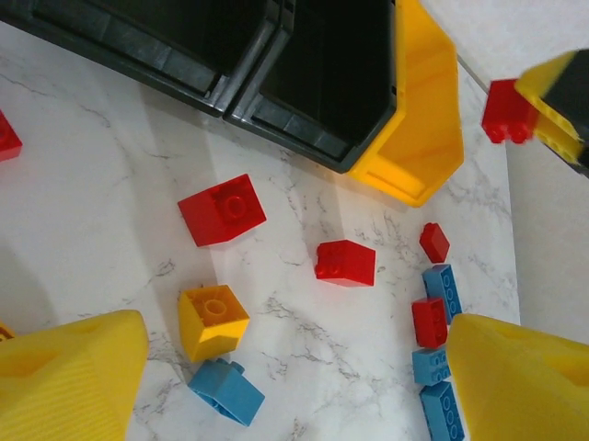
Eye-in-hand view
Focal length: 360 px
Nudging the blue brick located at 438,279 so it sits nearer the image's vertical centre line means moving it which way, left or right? left
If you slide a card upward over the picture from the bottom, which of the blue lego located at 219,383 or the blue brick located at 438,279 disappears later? the blue brick
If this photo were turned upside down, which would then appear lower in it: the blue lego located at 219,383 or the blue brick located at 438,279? the blue brick
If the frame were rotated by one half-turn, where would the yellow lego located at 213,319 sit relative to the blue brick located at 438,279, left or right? right
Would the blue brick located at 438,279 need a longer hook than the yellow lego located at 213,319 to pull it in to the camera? yes
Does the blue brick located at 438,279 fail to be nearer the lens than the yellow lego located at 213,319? yes
